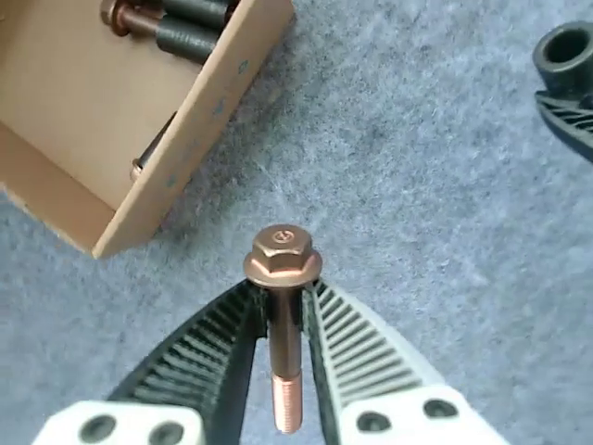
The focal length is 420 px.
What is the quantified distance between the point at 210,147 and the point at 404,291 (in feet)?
0.436

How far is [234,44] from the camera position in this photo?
0.587 ft

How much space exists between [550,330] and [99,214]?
249 millimetres

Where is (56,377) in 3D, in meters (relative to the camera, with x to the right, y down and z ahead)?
(-0.160, 0.104, 0.279)

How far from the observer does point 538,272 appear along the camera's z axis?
212 mm

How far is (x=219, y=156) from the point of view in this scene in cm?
23.6

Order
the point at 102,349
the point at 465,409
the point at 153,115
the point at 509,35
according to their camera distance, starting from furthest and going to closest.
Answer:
the point at 102,349, the point at 153,115, the point at 509,35, the point at 465,409

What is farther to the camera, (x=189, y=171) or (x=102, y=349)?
(x=102, y=349)

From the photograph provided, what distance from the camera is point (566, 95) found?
13.6 cm

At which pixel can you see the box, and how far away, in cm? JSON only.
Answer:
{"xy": [199, 130], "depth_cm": 20.4}

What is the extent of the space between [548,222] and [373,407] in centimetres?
17.5

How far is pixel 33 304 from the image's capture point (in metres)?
0.275

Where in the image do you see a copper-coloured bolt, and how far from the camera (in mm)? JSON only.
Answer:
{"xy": [283, 255], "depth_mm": 115}

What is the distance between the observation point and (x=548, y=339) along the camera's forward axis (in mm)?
216

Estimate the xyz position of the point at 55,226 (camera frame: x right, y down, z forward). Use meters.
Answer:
(-0.116, 0.002, 0.203)

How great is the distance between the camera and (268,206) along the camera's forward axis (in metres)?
0.234

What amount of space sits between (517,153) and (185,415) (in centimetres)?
19.6

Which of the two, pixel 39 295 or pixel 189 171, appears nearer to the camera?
pixel 189 171

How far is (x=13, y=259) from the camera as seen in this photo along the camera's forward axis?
0.273 m
